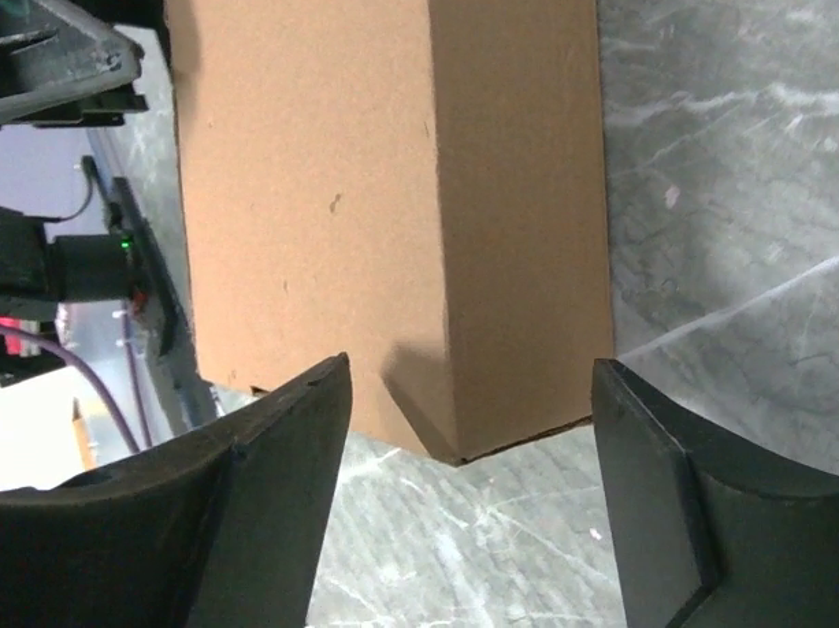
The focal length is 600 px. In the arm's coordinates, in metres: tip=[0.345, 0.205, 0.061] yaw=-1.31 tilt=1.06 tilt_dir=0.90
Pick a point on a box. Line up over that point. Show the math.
Box: pixel (389, 93)
Where the gripper would land: (472, 371)
Error right in the image: about -0.017 m
Error up in the image: about 0.070 m
Image right, in the arm's axes = (cos(yaw), sin(yaw)) = (cos(-1.31), sin(-1.31)) = (0.258, -0.966)
Image up, in the arm's axes = (-sin(yaw), cos(yaw)) = (0.966, 0.258)
Move = error right * image right + error up * image up = -0.017 * (0.258, -0.966) + 0.070 * (0.966, 0.258) = (0.063, 0.034) m
Goal = tip + move = (0.345, 0.205) + (0.063, 0.034) = (0.408, 0.239) m
Distance to move = sqrt(0.063^2 + 0.034^2) = 0.072 m
Lined up already (within 0.02 m)? 0.072 >= 0.02, so no
